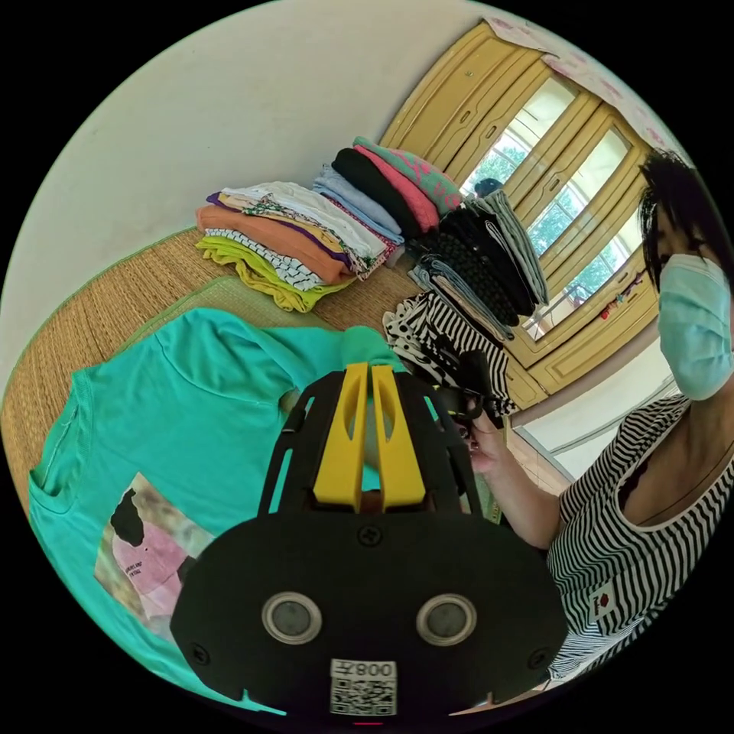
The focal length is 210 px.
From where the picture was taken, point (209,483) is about 19.5 cm away.
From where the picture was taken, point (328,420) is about 8.6 cm away.
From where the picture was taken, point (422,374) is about 46.7 cm away.
